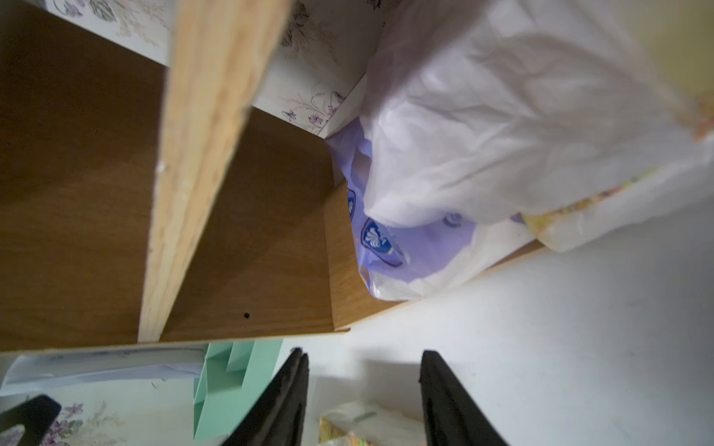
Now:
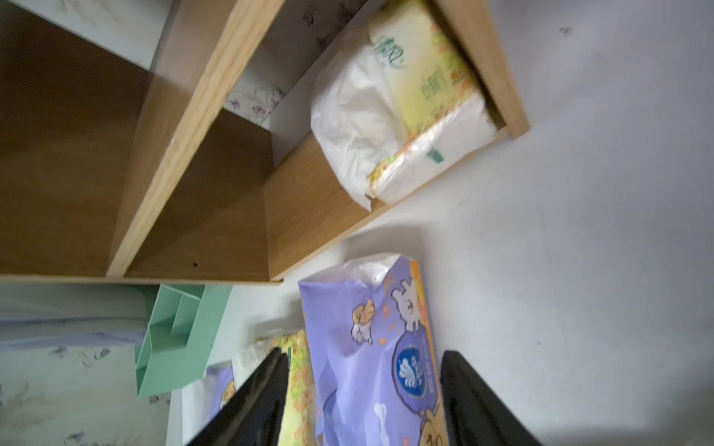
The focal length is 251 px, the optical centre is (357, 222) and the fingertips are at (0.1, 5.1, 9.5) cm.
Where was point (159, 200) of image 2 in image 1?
[173, 268]
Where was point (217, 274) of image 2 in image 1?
[272, 327]
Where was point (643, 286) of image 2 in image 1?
out of view
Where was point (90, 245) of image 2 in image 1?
[122, 300]
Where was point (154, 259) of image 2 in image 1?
[198, 313]
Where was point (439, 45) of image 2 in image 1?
out of view
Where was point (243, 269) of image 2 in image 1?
[302, 316]
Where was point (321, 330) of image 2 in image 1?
out of view
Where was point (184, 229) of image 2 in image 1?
[233, 269]
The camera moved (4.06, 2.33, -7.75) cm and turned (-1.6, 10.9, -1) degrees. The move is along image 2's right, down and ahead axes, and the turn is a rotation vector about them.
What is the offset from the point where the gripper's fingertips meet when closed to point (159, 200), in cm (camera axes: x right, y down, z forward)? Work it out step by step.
Match in image 1: (173, 268)
Lens distortion: small
Corrected for the turn = (173, 268) rotated by (1.6, -10.9, 1) degrees = (87, 264)
Shift in x = 87 - 159 = -72 px
Pixels from centre = 87 - 357 = -270 px
Depth = (focal length * move right - pixels from centre * move ahead) / shift = (251 * 4.06 - (-270) * (-7.75)) / (-72) = (1019.06 - 2092.5) / (-72) = -1073.44 / (-72) = 14.9 cm
Right of the camera = (x - centre x) * depth / focal length = (159 - 357) * 14.9 / 251 = -11.8 cm
Down from the camera = (y - centre y) * depth / focal length = (200 - 222) * 14.9 / 251 = -1.3 cm
Offset = (right, down, depth) - fingertips = (-11.8, -1.3, 14.9) - (0.1, 5.1, 9.5) = (-11.9, -6.4, 5.4) cm
Between the fingers? no
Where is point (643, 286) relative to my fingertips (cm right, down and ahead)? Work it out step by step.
Match in image 1: out of view, so can't triangulate
Depth by eye ~ 12.6 cm
Right of the camera = (x - centre x) * depth / focal length = (643 - 357) * 12.6 / 251 = 14.4 cm
Down from the camera = (y - centre y) * depth / focal length = (286 - 222) * 12.6 / 251 = 3.2 cm
Offset = (right, down, depth) - fingertips = (14.4, 3.2, 12.6) - (0.1, 5.1, 9.5) = (14.3, -1.9, 3.1) cm
Between the fingers? no
